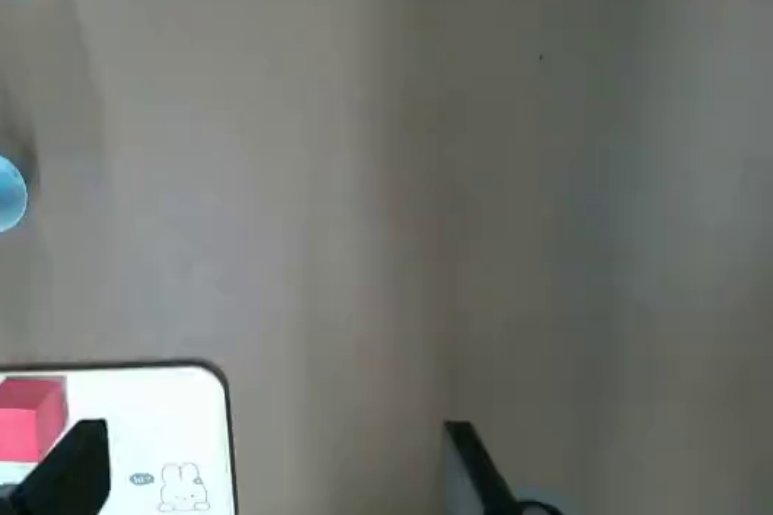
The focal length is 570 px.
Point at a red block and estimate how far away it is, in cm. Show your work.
Pixel: (22, 415)
Edges: (21, 378), (21, 461)
Span in pixels = 461 - 378 = 83 px
True span ~ 8.4 cm
Distance = focal length * true span / span in pixels = 570 * 8.4 / 83 = 57.7 cm
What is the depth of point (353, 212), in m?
0.568
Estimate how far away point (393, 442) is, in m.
0.623
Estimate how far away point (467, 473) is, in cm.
11.4
